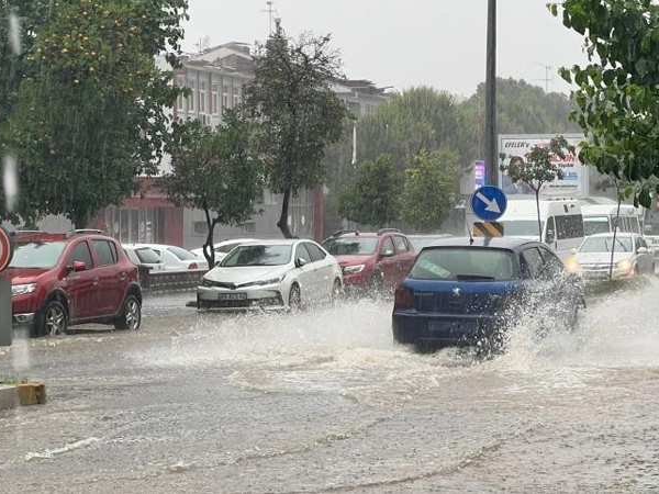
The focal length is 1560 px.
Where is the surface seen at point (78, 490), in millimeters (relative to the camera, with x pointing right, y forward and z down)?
(-1531, 9526, 1484)

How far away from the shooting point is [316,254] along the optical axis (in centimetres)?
3100

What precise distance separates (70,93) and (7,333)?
1963cm

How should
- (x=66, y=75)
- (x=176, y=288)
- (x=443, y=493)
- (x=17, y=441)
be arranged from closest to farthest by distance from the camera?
(x=443, y=493), (x=17, y=441), (x=66, y=75), (x=176, y=288)

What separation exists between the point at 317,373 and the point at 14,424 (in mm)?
4702

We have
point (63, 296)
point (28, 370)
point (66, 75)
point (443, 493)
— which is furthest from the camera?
point (66, 75)

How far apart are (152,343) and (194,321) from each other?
563 cm

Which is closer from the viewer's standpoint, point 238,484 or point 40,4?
point 238,484

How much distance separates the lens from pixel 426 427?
1240 cm

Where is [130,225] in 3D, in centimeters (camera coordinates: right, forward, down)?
(-911, 7138, -98)

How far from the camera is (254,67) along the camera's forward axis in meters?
45.2

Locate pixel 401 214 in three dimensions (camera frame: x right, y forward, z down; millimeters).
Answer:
(3260, 70667, -1468)

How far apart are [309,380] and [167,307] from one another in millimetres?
18032

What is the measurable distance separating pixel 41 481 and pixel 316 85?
116 ft

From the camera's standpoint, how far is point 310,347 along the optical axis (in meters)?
19.8

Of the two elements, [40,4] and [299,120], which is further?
[299,120]

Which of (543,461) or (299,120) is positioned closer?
(543,461)

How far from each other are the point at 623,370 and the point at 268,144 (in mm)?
27855

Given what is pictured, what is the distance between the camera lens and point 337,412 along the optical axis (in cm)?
1343

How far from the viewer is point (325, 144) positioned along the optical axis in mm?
45033

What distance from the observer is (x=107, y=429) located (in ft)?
40.7

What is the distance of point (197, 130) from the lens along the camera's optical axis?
132 ft

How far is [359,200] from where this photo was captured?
2236 inches
